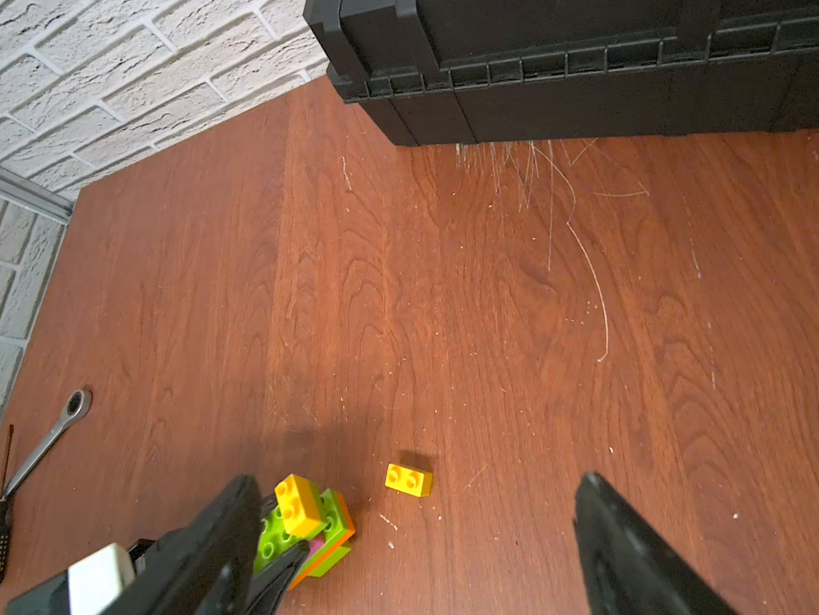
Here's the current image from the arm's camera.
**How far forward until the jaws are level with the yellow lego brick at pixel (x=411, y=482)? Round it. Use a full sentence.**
In the gripper's forward direction, the gap from the tips to the yellow lego brick at pixel (x=411, y=482) measures 6 inches.

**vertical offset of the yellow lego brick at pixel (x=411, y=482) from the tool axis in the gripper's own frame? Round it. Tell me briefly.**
The gripper should go 8 inches down.

